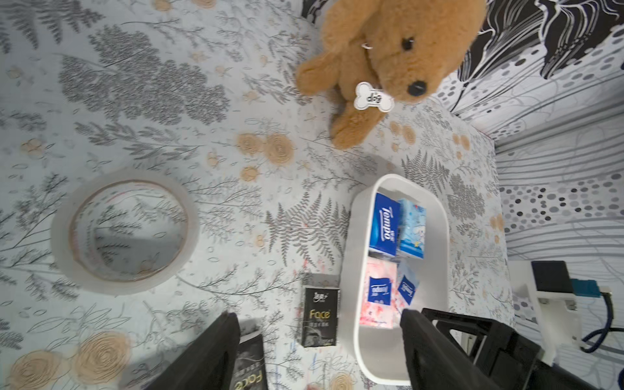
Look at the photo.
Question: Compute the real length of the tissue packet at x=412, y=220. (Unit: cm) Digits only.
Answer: 7.2

